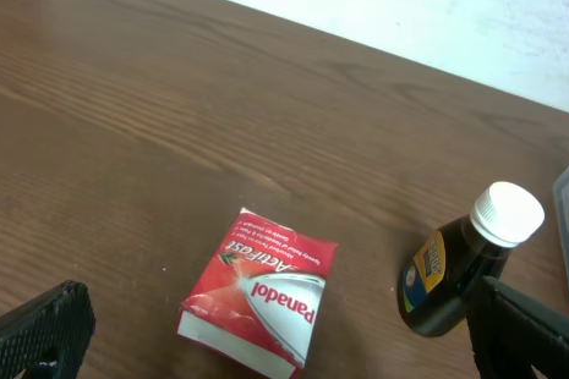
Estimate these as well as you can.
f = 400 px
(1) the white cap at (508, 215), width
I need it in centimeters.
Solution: 3.0 centimeters
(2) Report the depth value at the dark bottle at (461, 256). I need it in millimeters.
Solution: 223 millimeters
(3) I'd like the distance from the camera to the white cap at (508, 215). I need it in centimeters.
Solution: 20.3 centimeters
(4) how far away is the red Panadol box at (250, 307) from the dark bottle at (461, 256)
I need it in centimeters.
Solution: 12.2 centimeters
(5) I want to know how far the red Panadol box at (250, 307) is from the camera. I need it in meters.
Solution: 0.217 meters
